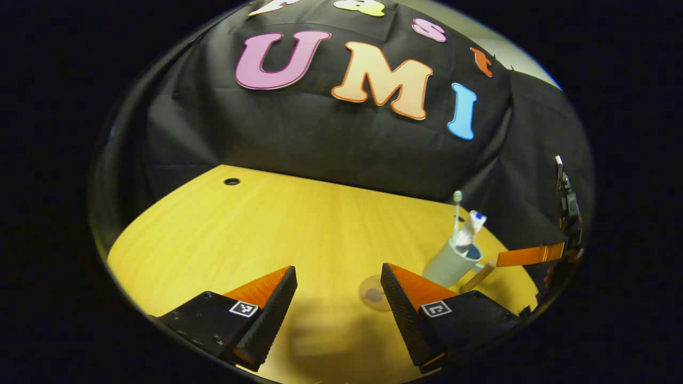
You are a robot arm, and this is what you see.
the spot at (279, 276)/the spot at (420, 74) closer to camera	the spot at (279, 276)
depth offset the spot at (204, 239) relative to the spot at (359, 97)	-27.4 centimetres
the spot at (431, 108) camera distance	51.8 centimetres
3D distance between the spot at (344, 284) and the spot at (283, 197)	29.6 centimetres
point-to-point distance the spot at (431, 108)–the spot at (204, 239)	81.5 centimetres
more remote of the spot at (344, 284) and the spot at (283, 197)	the spot at (283, 197)
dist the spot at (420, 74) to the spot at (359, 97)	29.2 centimetres
